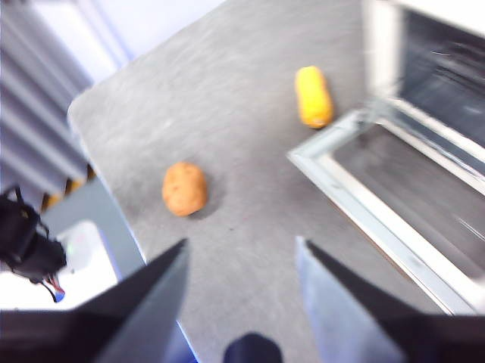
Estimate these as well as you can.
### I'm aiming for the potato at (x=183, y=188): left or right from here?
Left.

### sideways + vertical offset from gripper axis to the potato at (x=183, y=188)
Move the gripper 3.6 inches to the left and 4.4 inches down.

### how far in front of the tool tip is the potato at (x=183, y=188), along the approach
Around 13.0 inches to go.

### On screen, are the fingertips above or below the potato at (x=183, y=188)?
In the photo, the fingertips are below the potato at (x=183, y=188).

